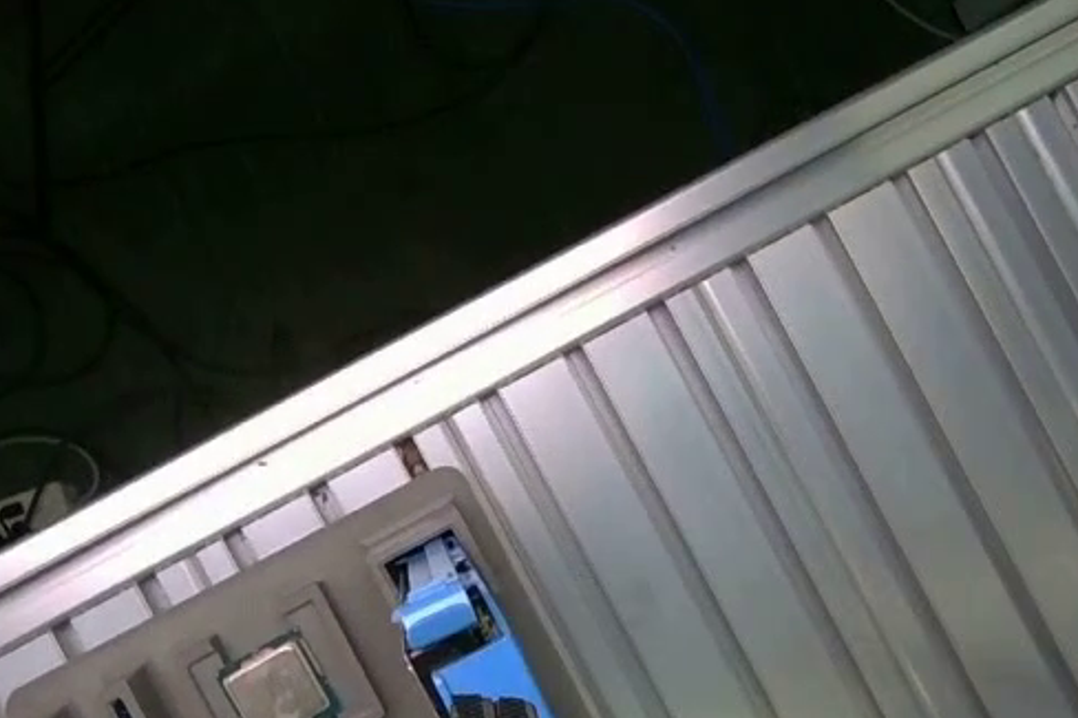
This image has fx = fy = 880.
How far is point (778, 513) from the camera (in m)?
0.365
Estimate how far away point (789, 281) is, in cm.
36.8
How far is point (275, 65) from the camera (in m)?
1.196
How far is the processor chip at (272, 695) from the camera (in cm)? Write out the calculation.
Actual size ≈ 3.4 cm
Edges: (239, 715), (316, 671)
Size in pixels = √((316 − 239)² + (715 − 671)²) = 89 px
Distance from the camera = focal length × actual size / size in pixels = 880 × 3.4 / 89 = 33.6 cm
